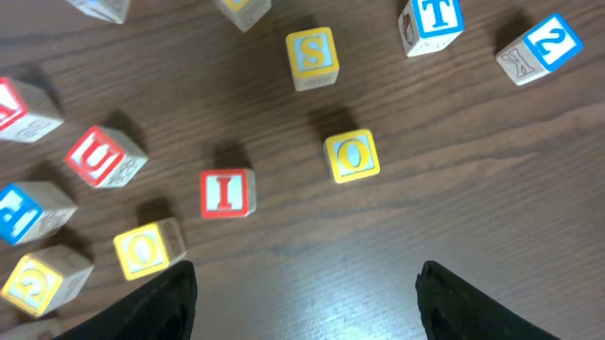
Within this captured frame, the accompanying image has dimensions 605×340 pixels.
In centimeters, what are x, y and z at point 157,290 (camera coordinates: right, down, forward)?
(-3.7, 3.0, 7.7)

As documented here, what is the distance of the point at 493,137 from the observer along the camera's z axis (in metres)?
0.226

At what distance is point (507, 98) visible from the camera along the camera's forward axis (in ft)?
0.744

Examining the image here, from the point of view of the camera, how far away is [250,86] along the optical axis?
0.227 meters

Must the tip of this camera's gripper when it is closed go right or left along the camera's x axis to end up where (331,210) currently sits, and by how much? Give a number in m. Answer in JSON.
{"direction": "right", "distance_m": 0.020}

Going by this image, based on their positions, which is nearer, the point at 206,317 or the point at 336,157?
the point at 336,157

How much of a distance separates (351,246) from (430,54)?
0.155 meters

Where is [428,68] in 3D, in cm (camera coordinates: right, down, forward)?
(9.2, -7.6, 22.7)

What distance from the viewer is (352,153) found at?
0.642 feet

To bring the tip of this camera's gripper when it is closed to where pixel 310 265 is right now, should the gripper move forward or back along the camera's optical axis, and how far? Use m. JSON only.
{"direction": "forward", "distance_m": 0.129}

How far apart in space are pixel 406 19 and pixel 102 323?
231 mm

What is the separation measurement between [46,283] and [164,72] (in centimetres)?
16.1

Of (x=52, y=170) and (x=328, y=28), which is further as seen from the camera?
(x=52, y=170)

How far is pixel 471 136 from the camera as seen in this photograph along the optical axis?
0.226 metres

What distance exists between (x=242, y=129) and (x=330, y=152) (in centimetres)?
7.2

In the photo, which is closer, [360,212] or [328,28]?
[328,28]

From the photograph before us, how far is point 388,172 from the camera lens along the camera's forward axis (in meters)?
0.225

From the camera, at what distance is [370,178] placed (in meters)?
0.225

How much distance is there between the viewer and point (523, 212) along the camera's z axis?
22.4 cm

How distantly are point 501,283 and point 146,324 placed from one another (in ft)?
0.791

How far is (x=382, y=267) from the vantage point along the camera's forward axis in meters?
0.224

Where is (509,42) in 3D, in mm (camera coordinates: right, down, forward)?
(154, -96, 228)

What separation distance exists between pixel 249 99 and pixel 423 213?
6.05 inches

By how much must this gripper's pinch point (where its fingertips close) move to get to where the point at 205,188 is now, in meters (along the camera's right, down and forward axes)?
(-0.062, -0.022, 0.100)

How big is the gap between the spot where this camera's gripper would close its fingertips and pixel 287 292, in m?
0.140
